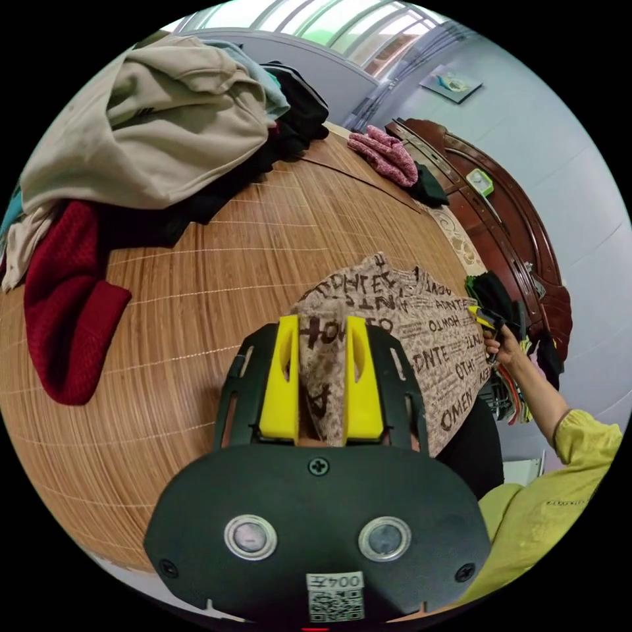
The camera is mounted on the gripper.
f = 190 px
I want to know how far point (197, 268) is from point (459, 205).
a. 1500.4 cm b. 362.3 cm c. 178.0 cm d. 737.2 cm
c.

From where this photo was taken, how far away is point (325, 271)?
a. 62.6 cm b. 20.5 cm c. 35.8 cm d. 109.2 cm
c.

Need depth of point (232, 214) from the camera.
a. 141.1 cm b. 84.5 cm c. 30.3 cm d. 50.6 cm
c.

